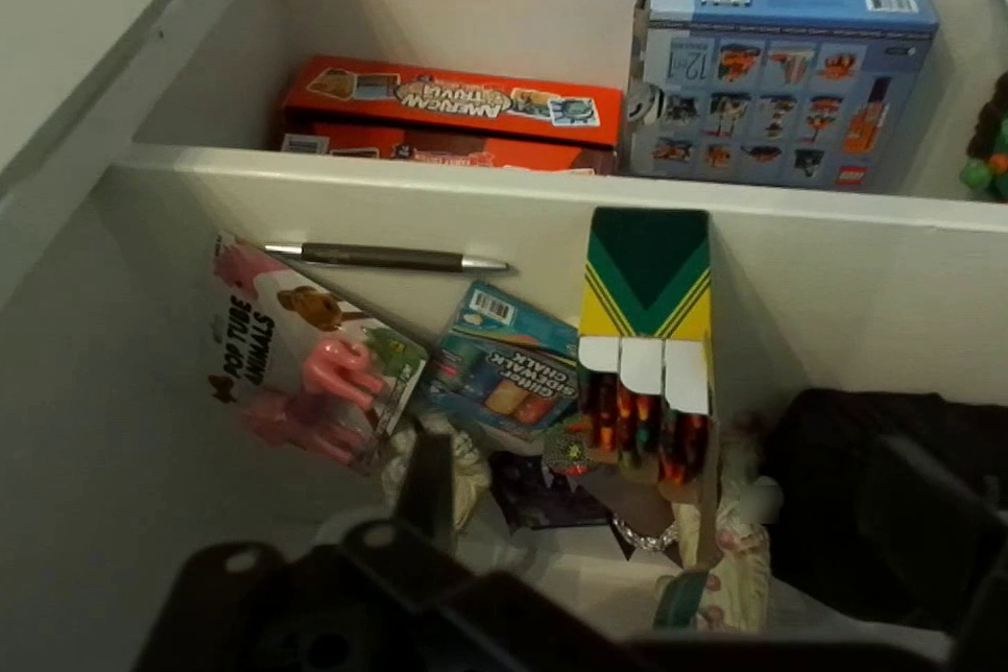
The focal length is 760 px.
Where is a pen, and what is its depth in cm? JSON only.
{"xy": [390, 257], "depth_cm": 41.8}
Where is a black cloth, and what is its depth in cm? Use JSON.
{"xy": [843, 480], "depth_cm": 43.8}
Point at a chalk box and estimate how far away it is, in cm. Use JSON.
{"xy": [506, 372], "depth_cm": 44.9}
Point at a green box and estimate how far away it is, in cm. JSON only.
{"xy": [647, 277], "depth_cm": 34.6}
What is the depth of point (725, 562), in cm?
45.2
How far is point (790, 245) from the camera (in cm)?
38.2
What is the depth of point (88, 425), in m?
0.445
